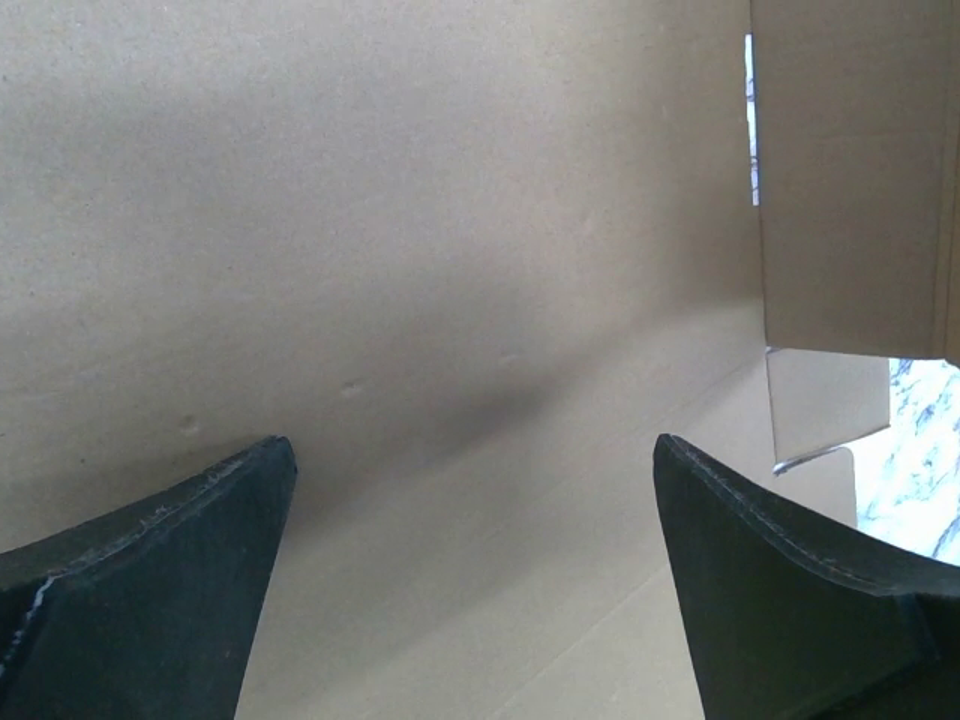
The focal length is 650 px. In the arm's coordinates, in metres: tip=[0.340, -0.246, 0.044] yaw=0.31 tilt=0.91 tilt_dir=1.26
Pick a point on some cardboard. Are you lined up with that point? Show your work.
Cardboard: at (942, 111)
Going straight down, the gripper lands at: (406, 423)
Offset right in the image ≈ 0.144 m
Offset up in the image ≈ 0.087 m
Image right, in the arm's axes = (cos(yaw), sin(yaw)) = (cos(0.31), sin(0.31)) = (0.952, 0.305)
Image up, in the arm's axes = (-sin(yaw), cos(yaw)) = (-0.305, 0.952)
Move = offset right × image right + offset up × image up = 0.144 × (0.952, 0.305) + 0.087 × (-0.305, 0.952) = (0.111, 0.127) m
New position = tip + move = (0.340, -0.246) + (0.111, 0.127) = (0.451, -0.119) m
Distance to move = √(0.111² + 0.127²) = 0.169 m
Lined up (within 0.02 m)? 0.169 ≥ 0.02, so no
